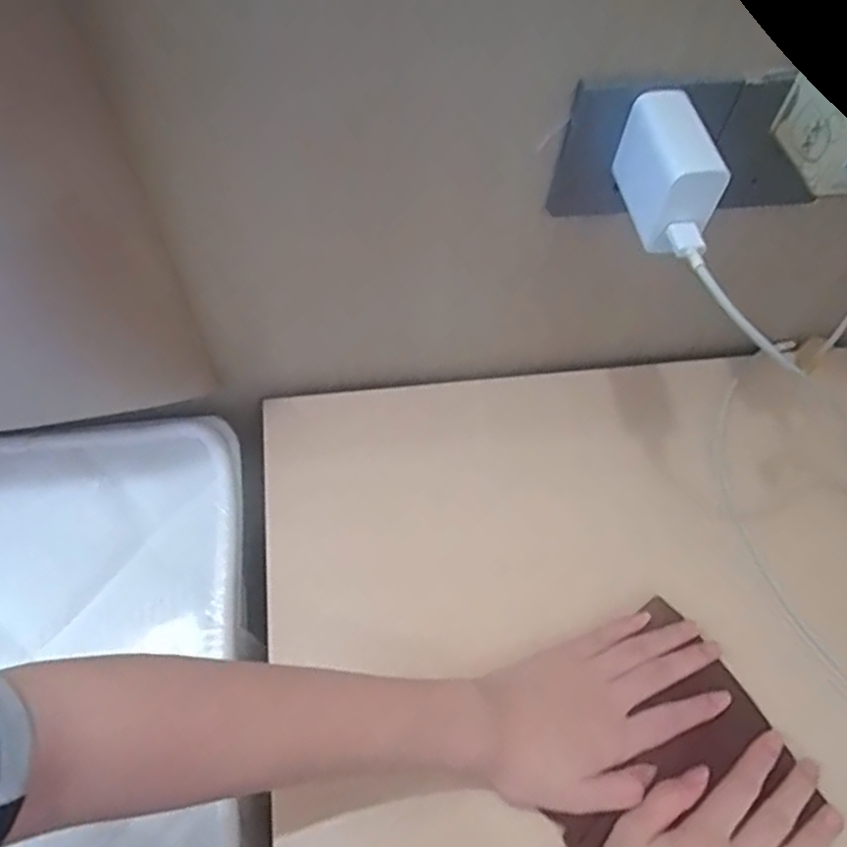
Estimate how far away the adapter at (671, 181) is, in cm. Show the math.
Edge pixels: (641, 94), (702, 232)
Actual span ≈ 7.7 cm
Span in the image = sqrt((702 - 641)^2 + (232 - 94)^2) = 151 px
Focal length ≈ 690 px
Distance from the camera = focal length * actual span / span in the image = 690 * 7.7 / 151 = 35.2 cm
